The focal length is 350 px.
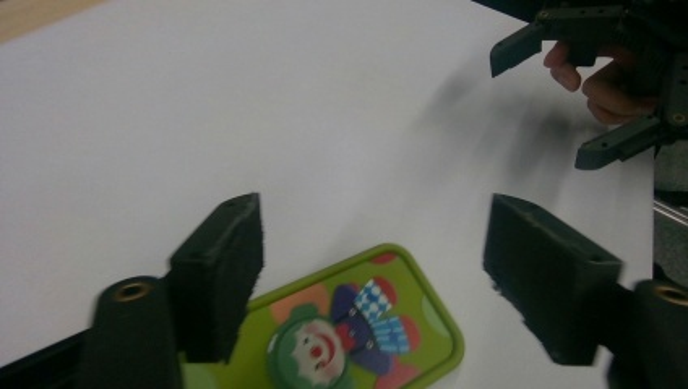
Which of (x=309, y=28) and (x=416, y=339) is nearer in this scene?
(x=416, y=339)

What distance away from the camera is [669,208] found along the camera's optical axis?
111.7cm

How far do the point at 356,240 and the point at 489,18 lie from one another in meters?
0.35

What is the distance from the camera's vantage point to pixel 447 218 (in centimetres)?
24.4

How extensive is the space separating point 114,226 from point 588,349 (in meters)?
0.23

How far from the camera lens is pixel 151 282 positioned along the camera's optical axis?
0.07m

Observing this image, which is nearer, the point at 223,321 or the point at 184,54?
the point at 223,321

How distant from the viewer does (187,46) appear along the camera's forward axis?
1.004 feet

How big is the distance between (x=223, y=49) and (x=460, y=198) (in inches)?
9.38

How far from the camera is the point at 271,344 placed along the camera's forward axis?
17.0cm

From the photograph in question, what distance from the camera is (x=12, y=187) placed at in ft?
0.68

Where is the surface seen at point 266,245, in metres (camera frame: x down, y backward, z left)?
(0.030, -0.211, 0.046)

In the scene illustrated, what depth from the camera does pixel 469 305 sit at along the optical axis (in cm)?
20.9

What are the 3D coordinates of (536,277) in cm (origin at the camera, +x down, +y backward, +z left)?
(1.9, -8.1, -4.4)

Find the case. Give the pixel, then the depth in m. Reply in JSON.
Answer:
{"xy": [365, 323], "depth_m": 0.183}

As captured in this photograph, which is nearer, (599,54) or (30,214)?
(30,214)

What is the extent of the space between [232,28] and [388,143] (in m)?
0.19

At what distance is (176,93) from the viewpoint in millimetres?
272
